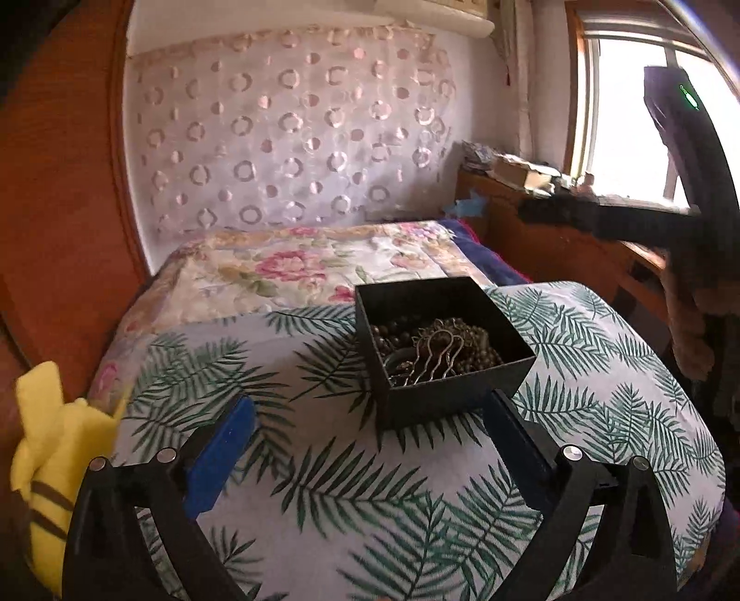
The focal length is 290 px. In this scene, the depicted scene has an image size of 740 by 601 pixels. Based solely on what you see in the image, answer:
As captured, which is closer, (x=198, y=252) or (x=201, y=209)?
(x=198, y=252)

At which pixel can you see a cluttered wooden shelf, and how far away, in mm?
[532,185], 1415 mm

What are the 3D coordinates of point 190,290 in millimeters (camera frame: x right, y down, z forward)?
(-599, -80, 813)

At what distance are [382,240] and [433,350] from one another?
1049mm

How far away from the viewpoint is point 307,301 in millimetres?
832

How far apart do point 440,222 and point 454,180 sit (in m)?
0.880

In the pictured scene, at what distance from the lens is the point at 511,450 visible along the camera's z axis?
0.277 feet

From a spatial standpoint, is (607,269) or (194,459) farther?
(607,269)

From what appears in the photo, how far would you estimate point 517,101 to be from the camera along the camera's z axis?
56.48 inches

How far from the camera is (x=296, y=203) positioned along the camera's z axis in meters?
1.850

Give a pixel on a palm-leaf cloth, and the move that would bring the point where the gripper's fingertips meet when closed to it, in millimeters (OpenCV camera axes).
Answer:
(324, 486), offset (-32, 86, 42)

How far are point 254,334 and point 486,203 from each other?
1896 millimetres

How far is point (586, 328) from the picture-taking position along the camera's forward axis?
31.6 cm

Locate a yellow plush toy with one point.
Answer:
(51, 457)

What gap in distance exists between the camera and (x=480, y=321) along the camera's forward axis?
0.893 feet

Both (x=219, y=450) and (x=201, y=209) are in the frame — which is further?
(x=201, y=209)

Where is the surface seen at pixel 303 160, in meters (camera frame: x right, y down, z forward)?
(-0.447, -1.041, 1.688)

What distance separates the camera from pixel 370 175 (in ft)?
6.128

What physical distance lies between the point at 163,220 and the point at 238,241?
1.039 metres

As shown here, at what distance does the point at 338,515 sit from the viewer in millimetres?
155

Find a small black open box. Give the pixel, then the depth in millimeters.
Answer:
[444,364], 242 millimeters
